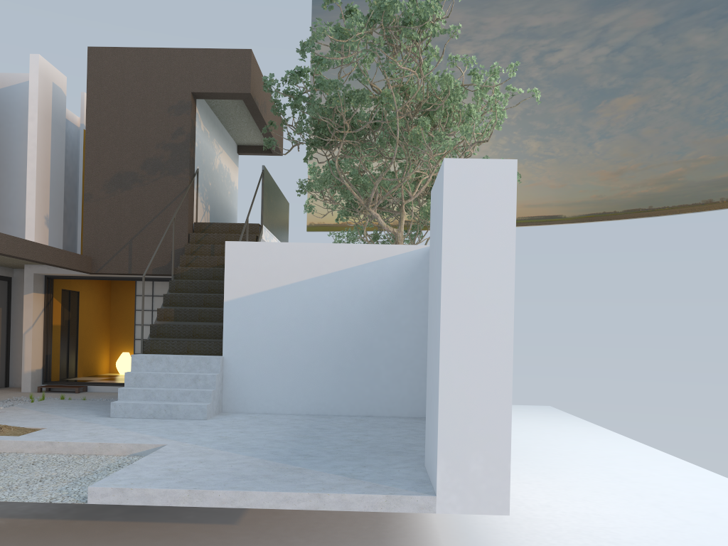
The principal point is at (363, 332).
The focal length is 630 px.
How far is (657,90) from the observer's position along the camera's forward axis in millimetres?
18558

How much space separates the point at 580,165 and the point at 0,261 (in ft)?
54.1

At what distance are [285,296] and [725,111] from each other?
1531 centimetres

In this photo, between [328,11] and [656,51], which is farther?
[328,11]

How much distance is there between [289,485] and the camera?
437cm

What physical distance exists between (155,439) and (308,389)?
99.3 inches

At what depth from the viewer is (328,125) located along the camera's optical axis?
9.91 m

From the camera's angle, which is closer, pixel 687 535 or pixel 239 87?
pixel 687 535

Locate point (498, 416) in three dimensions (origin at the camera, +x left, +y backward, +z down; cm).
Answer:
(-89, -415, 56)

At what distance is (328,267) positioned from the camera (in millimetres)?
8210

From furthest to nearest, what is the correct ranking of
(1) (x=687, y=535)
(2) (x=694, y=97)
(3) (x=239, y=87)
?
(2) (x=694, y=97)
(3) (x=239, y=87)
(1) (x=687, y=535)

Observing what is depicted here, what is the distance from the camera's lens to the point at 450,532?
583 cm

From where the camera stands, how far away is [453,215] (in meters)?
4.16

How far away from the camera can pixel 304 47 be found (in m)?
7.72

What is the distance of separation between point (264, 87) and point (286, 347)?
4.31 meters

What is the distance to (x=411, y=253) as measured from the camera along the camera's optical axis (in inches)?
323

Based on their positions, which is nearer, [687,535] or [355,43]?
[687,535]

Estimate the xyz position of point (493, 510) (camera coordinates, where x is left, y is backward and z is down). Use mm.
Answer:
(-858, -4153, 1181)

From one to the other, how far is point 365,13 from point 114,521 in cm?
2126

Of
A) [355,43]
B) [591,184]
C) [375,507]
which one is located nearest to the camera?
[375,507]

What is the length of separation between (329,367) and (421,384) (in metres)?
1.22

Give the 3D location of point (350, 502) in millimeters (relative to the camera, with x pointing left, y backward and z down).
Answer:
(87, -4168, 1133)

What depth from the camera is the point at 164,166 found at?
1040cm
